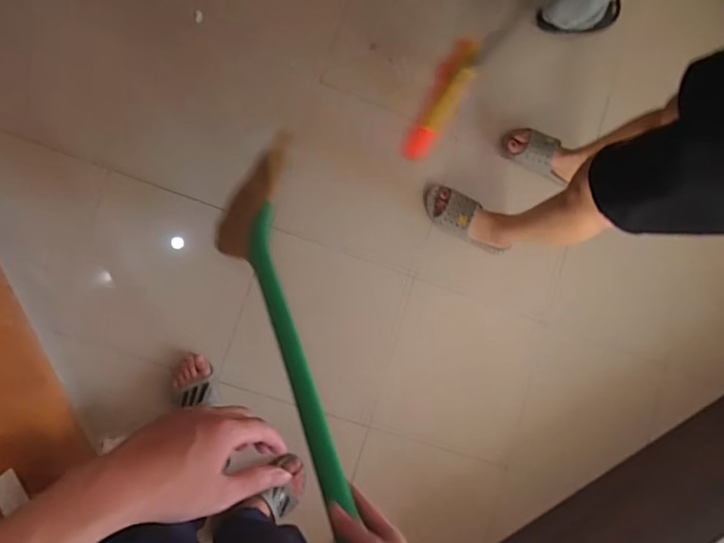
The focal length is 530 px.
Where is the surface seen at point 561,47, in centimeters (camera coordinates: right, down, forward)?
(55.5, -62.6, 150.5)

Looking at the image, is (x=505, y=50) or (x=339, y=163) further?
(x=505, y=50)

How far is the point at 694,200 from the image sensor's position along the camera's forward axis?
76.0 centimetres

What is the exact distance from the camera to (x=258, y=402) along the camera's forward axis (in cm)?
124.5

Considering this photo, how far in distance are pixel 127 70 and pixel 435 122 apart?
0.72 metres

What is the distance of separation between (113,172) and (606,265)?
4.259ft

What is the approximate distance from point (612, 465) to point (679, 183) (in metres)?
0.97

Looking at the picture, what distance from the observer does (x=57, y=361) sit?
120.7cm

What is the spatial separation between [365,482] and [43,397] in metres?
0.75

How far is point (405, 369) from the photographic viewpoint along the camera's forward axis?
134.6cm

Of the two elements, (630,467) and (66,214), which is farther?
(630,467)

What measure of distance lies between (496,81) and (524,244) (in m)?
0.51

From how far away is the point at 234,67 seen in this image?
1.24 metres

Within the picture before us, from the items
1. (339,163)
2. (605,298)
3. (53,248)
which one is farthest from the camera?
(605,298)

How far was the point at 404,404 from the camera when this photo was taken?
1342 millimetres

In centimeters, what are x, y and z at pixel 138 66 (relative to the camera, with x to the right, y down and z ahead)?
(-52.2, -47.7, 119.8)

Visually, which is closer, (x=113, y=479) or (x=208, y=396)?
(x=113, y=479)

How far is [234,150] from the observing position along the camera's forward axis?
1289 millimetres

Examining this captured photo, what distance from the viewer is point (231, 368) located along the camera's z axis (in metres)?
1.25

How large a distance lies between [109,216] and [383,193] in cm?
66.6

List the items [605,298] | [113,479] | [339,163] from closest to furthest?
1. [113,479]
2. [339,163]
3. [605,298]

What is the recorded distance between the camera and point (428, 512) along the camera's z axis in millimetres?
1321

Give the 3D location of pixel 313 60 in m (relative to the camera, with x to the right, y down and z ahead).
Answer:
(-0.121, -0.518, 1.288)
